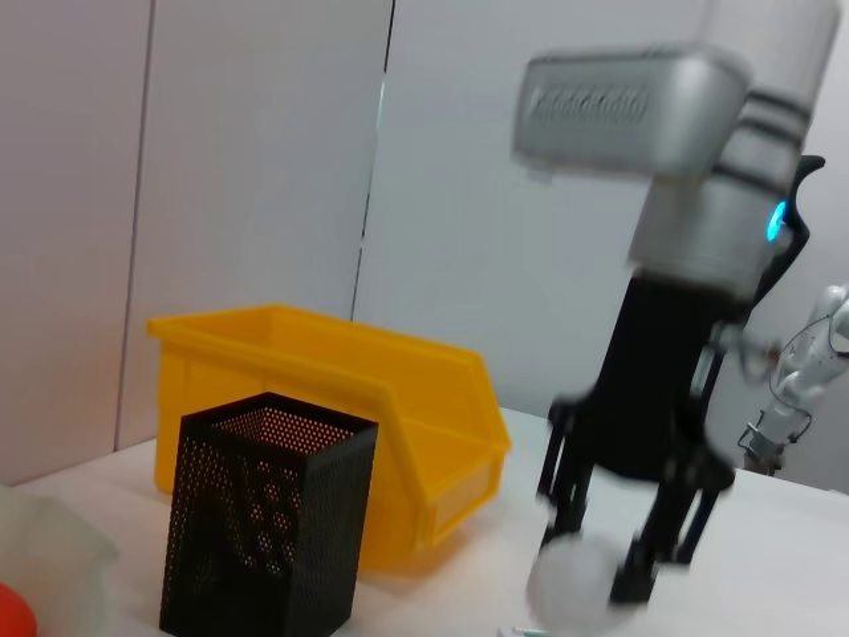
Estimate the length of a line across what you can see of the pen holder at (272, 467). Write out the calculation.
Real size ≈ 9.5 cm
Edges: (173, 509), (361, 530)
Size in the image = √((361 − 173)² + (530 − 509)²) = 189 px
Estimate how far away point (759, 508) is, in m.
0.702
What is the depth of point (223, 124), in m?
0.658
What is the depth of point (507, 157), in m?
0.903
